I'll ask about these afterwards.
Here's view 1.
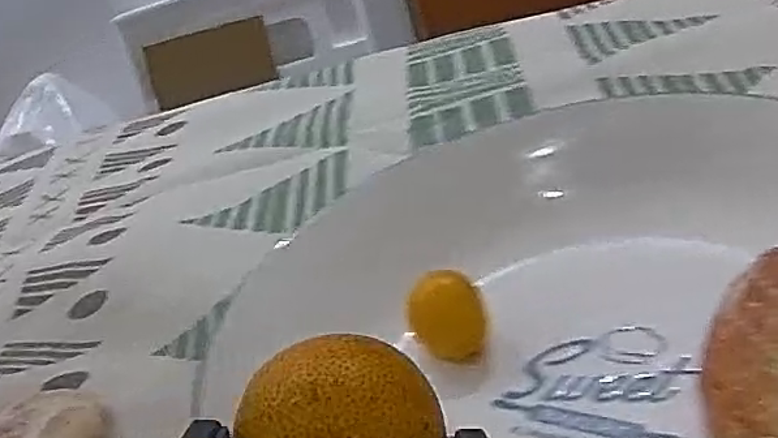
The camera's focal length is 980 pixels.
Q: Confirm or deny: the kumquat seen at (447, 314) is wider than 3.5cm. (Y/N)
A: N
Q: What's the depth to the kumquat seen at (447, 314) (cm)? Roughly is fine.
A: ~28cm
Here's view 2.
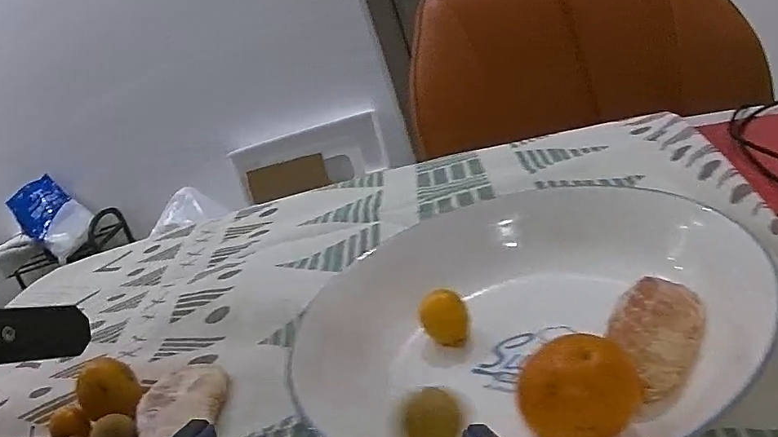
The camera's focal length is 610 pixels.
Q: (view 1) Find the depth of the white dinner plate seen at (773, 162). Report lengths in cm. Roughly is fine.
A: ~28cm
